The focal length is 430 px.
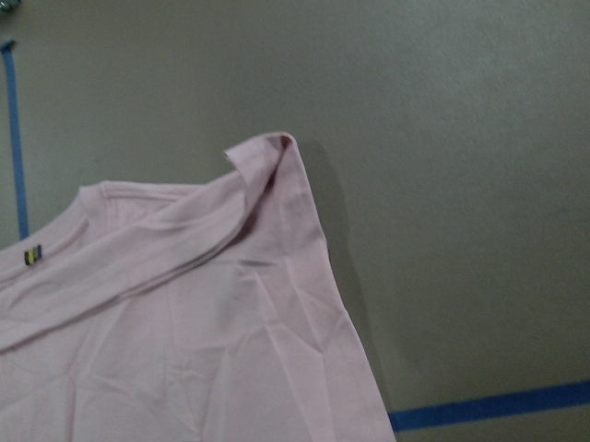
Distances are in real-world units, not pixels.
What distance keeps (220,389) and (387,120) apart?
0.18m

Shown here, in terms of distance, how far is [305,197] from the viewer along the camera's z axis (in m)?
0.25

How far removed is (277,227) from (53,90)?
22.9cm

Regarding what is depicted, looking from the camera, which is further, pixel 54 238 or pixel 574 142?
pixel 54 238

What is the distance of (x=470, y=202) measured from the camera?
216 mm

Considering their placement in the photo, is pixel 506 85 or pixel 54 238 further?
pixel 54 238

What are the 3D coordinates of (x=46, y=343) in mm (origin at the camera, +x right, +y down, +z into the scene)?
(-178, 89, 303)

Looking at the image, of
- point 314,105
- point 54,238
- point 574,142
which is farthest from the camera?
point 54,238

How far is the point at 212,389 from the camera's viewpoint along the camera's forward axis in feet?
0.82

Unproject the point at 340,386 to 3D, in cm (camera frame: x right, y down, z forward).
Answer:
(2.3, 8.7, 22.1)

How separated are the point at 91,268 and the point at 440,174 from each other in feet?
0.78

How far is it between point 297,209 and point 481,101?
0.373ft

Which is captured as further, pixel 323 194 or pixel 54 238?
pixel 54 238

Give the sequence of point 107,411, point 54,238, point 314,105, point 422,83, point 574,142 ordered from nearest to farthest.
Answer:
1. point 574,142
2. point 422,83
3. point 314,105
4. point 107,411
5. point 54,238

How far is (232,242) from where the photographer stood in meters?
0.26

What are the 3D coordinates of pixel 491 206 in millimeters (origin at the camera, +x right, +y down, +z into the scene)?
(97, -6, 212)

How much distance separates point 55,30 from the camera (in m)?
0.35

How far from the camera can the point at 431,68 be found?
233mm

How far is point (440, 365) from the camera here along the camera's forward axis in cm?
21.0

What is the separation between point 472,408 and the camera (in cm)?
20.2

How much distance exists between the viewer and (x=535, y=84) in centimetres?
21.3

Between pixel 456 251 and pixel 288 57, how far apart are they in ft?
0.51

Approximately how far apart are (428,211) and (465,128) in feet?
0.15
